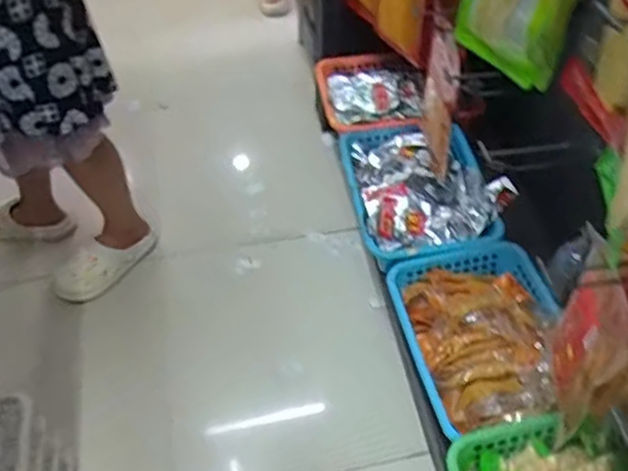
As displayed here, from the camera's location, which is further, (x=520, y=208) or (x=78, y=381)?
(x=78, y=381)

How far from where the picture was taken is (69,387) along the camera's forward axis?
1.723 meters

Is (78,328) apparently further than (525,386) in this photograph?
Yes

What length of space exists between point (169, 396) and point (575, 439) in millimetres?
1116

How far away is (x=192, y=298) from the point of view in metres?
1.601

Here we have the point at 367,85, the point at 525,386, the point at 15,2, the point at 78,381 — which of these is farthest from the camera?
the point at 78,381

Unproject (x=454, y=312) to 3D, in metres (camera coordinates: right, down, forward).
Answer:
(0.251, 0.138, 1.186)

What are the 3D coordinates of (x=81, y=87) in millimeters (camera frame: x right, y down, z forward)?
(-378, -241, 1109)

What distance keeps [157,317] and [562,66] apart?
1116 millimetres

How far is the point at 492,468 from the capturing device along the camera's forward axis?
41.22 inches

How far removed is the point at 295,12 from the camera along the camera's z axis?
2.042 metres

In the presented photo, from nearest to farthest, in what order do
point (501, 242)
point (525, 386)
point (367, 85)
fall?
point (525, 386) < point (501, 242) < point (367, 85)

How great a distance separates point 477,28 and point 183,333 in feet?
3.551

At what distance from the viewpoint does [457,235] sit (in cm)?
132.8

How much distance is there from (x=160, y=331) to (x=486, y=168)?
0.878 meters

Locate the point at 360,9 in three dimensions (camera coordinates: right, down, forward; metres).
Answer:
(0.105, -0.512, 1.518)

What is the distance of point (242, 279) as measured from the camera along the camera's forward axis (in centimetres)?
157.0

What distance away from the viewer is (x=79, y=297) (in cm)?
153.1

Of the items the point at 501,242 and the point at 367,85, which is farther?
the point at 367,85

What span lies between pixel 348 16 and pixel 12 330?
1.052 meters

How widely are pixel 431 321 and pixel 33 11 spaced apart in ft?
2.631

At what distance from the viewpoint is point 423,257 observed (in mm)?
1272

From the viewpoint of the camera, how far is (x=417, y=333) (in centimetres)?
123.8
